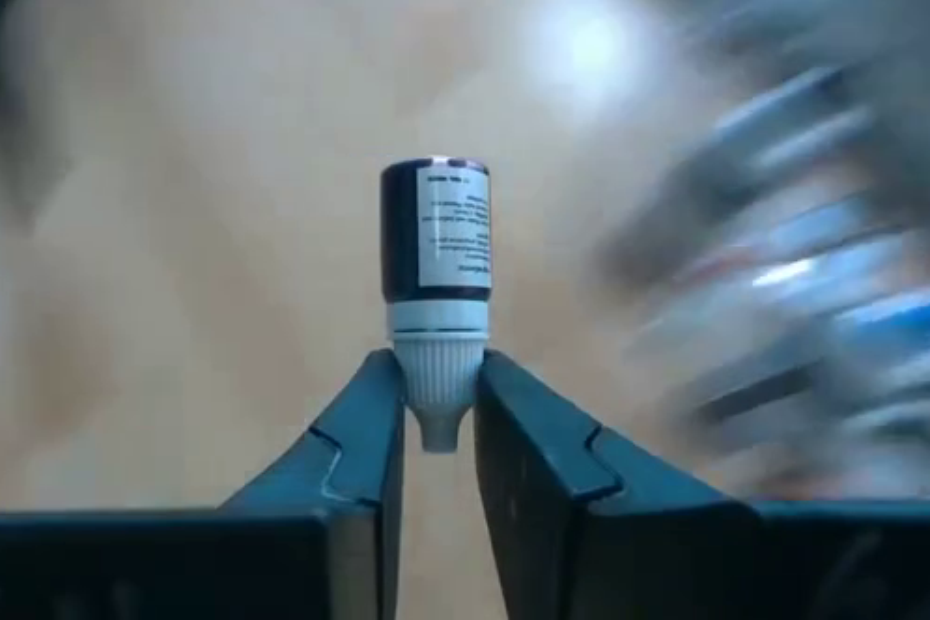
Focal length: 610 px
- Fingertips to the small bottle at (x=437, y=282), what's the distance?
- roughly 2.5 centimeters
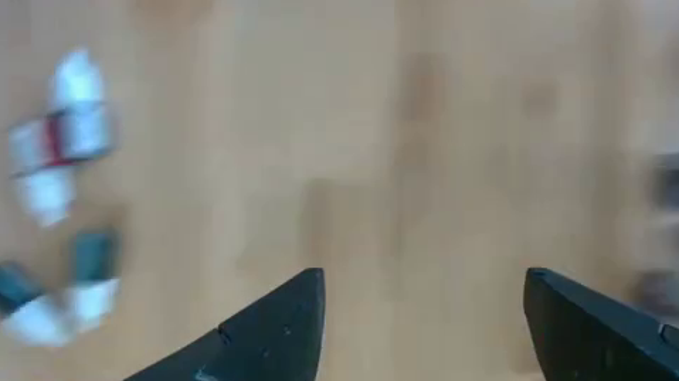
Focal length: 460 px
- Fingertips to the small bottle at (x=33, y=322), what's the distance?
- roughly 21.6 centimeters
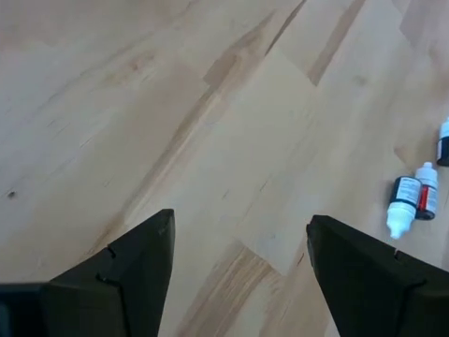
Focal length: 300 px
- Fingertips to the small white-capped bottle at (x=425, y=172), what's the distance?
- roughly 20.5 centimeters
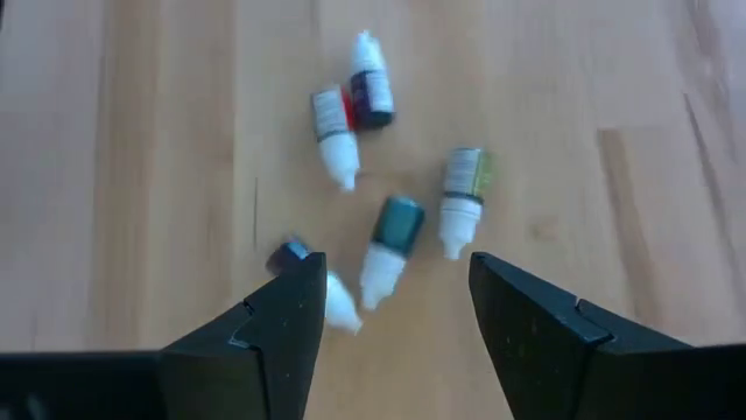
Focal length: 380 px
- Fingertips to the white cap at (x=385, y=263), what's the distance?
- roughly 4.8 centimeters
